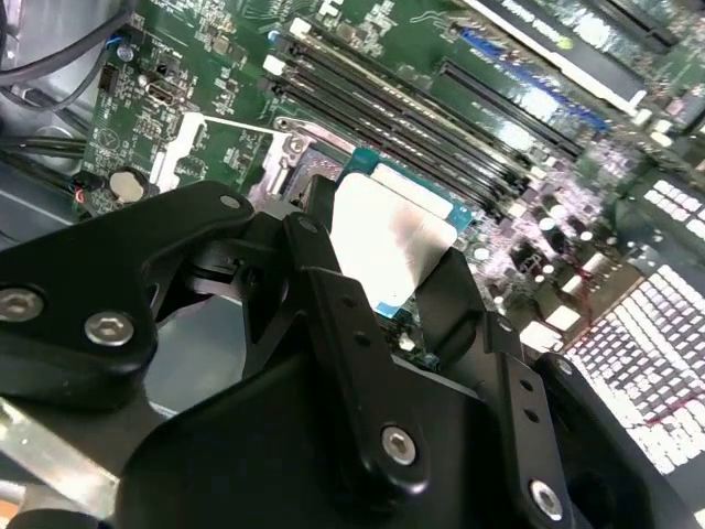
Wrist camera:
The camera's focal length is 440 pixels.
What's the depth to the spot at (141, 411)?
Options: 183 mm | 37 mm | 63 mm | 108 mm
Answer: 63 mm
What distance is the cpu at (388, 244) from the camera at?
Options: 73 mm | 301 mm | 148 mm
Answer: 148 mm
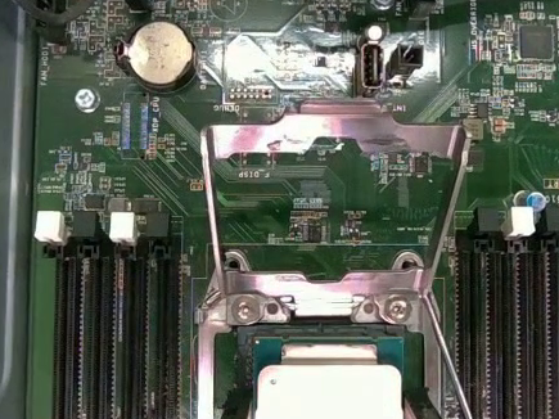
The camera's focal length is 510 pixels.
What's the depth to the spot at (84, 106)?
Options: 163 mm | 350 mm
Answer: 163 mm
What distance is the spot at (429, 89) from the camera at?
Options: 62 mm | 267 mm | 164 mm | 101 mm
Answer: 164 mm
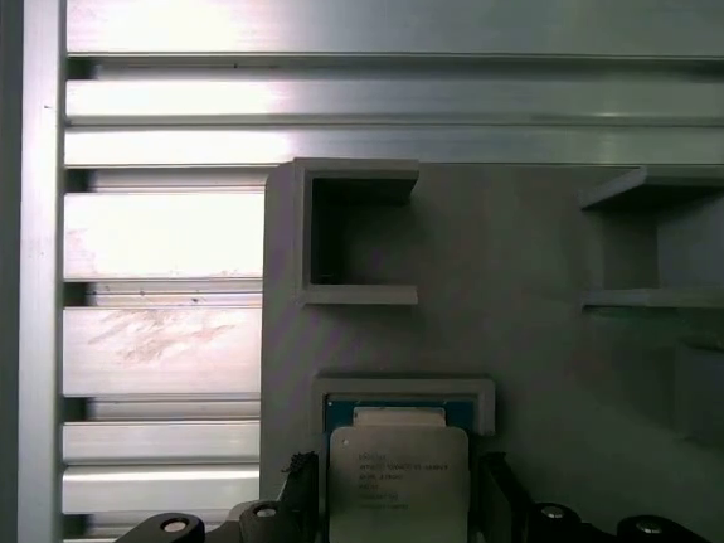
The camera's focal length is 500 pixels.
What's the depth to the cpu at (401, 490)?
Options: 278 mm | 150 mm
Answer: 150 mm
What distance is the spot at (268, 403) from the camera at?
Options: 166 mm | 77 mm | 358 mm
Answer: 166 mm
